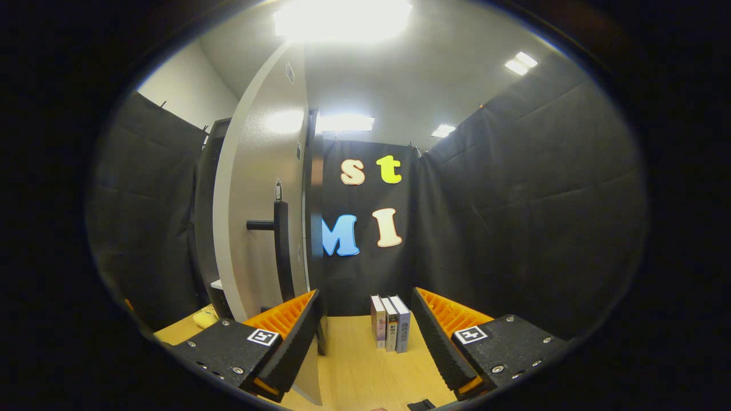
(1) How far off is the spot at (402, 193) from whoever took this picture?
Options: 36 centimeters | 132 centimeters | 69 centimeters
Solution: 132 centimeters
(2) What's the distance to the spot at (333, 196) from the camera position?
Options: 183 centimeters | 122 centimeters | 82 centimeters | 274 centimeters
Solution: 122 centimeters
(3) Depth estimate for the spot at (444, 266), please.
Options: 102 centimeters | 52 centimeters
Solution: 102 centimeters
(4) how far apart the spot at (219, 245) and the spot at (449, 109)
Options: 598 centimeters | 303 centimeters | 1177 centimeters
Solution: 303 centimeters
(5) Of the spot at (370, 242) and the spot at (366, 96), which lies nearer to the camera?
Options: the spot at (366, 96) | the spot at (370, 242)
Solution: the spot at (370, 242)
(6) which is nearer, the spot at (219, 245) or the spot at (449, 109)
Options: the spot at (219, 245) | the spot at (449, 109)
Solution: the spot at (219, 245)
(7) How far is the spot at (370, 242) away from the spot at (444, 266)?
Options: 104 centimeters | 51 centimeters | 214 centimeters | 25 centimeters
Solution: 51 centimeters
